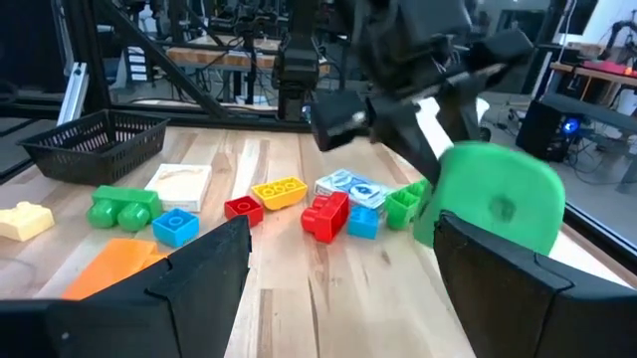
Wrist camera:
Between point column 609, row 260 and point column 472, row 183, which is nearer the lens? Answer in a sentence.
The closer one is point column 472, row 183.
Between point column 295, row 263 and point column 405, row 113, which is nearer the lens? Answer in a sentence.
The closer one is point column 405, row 113.
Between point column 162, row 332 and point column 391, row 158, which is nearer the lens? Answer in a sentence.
The closer one is point column 162, row 332.
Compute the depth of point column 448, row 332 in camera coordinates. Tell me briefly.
Looks like 26.5 centimeters.
